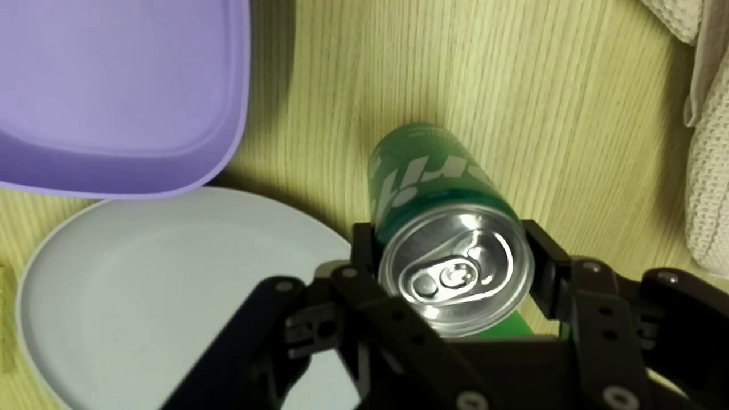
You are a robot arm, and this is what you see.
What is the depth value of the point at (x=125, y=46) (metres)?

Approx. 0.225 m.

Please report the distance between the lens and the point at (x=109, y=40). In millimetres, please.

Approx. 223 mm.

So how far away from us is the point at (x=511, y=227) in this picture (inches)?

Approx. 5.4 in.

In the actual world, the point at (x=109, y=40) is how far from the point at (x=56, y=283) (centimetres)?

Approx. 17.4 cm.

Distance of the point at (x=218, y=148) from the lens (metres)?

Approx. 0.236 m.

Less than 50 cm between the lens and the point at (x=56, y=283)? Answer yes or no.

Yes.

